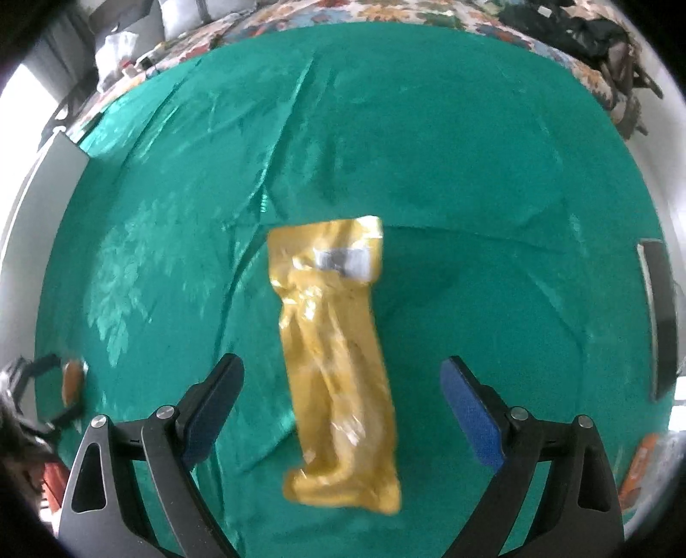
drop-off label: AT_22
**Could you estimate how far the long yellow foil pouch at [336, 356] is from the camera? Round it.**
5 inches

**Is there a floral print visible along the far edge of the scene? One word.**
Yes

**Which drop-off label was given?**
AT_22

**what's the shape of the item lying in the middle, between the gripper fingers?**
Long, narrow, roughly rectangular

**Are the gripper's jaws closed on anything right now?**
No, the jaws are open with nothing held between them.

